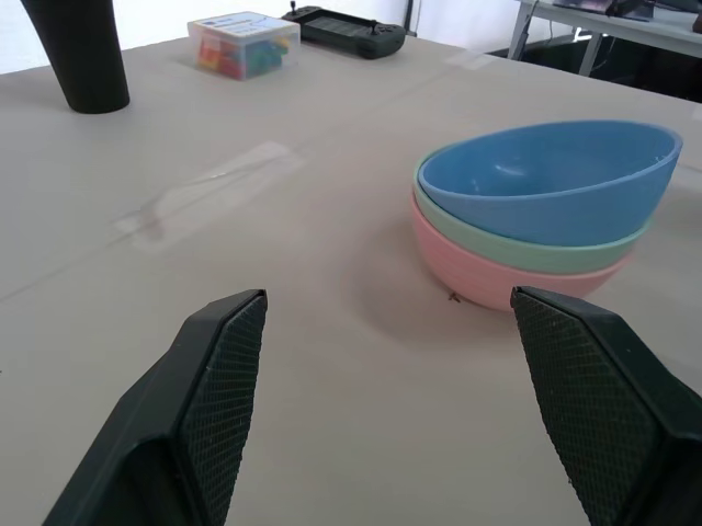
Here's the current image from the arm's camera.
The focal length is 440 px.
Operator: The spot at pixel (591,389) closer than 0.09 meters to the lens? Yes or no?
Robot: yes
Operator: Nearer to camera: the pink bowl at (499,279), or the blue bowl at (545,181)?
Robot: the pink bowl
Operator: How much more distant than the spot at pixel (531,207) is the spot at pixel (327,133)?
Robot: 0.257 meters
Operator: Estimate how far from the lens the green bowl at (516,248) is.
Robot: 0.210 meters
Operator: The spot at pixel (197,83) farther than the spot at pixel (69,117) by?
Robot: 0.098 meters
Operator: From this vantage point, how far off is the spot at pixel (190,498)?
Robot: 0.062 meters
